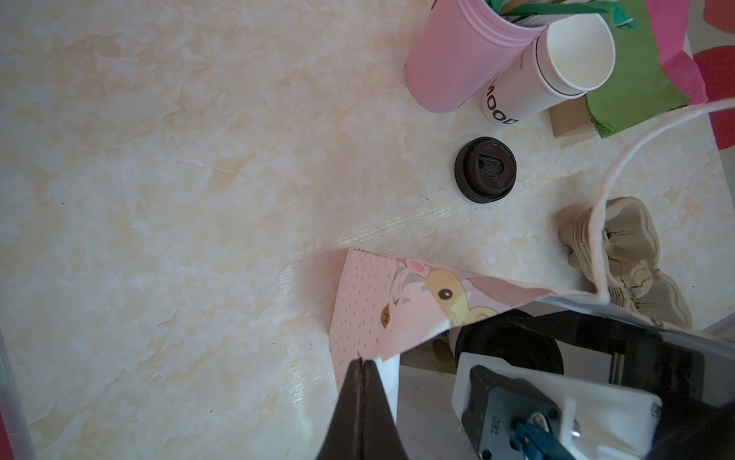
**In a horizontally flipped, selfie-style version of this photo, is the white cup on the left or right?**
left

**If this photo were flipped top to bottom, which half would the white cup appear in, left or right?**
right

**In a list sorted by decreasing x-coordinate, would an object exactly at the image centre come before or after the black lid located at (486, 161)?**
after

